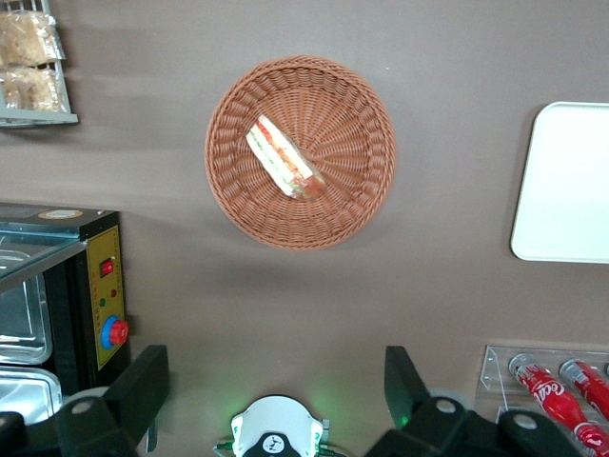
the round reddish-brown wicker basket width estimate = 292 mm
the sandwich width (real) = 53 mm
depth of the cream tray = 618 mm
